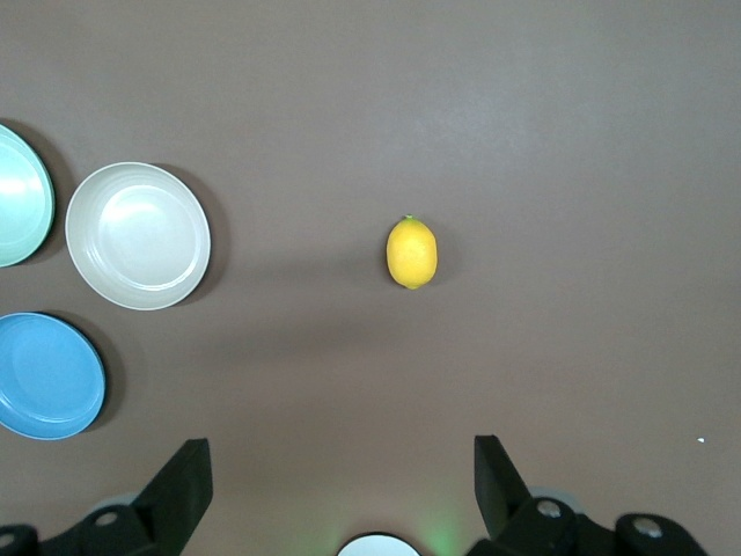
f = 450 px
Tell me how wide the lemon is. In centimeters, please. Format: JSON

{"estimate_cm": 6.0}

